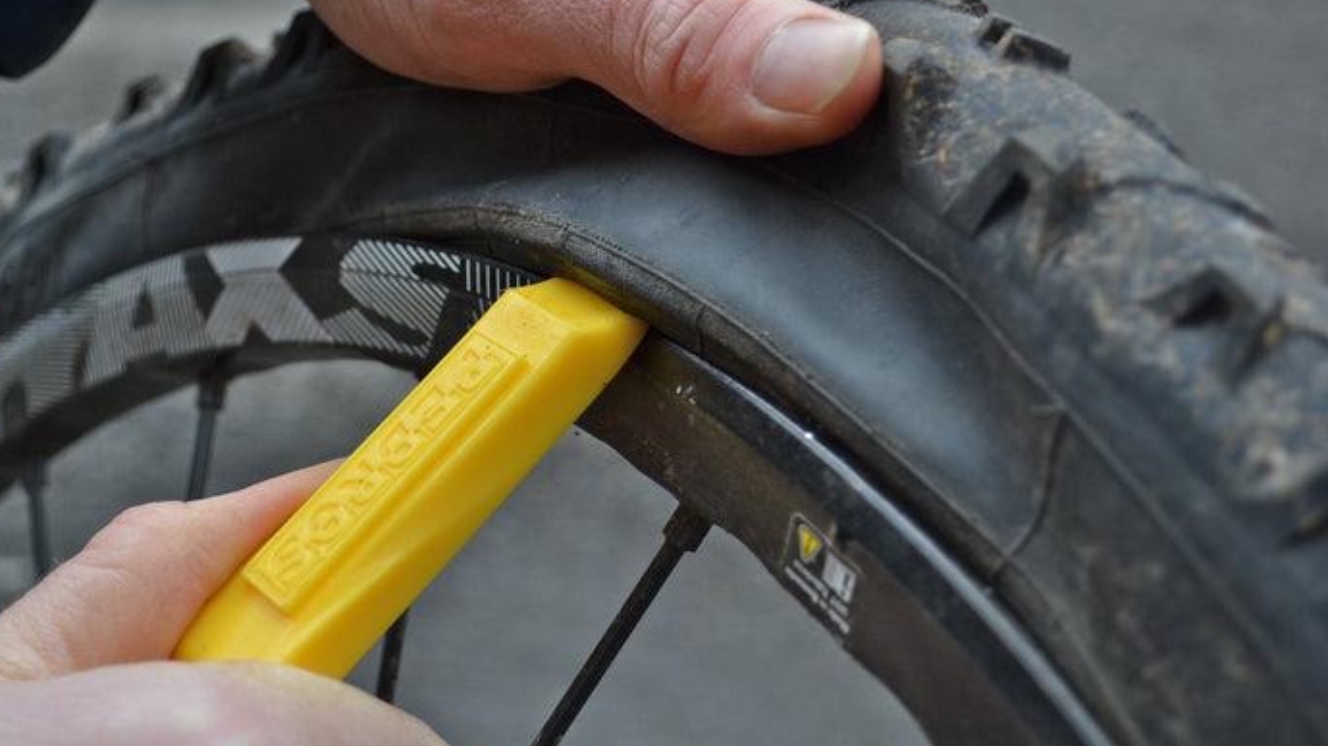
Distance (the yellow tire lever at pixel [417, 484], the spoke at pixel [205, 430]) (millimeters) ... 148
farther target (the spoke at pixel [205, 430], the yellow tire lever at pixel [417, 484]) ... spoke
the spot at pixel [1132, 309] observed depth (millimeters) ... 261
the spot at pixel [97, 320] distance to camera (millimeters) ... 433
the spot at pixel [407, 534] z distance from camera (millimeters) ... 294
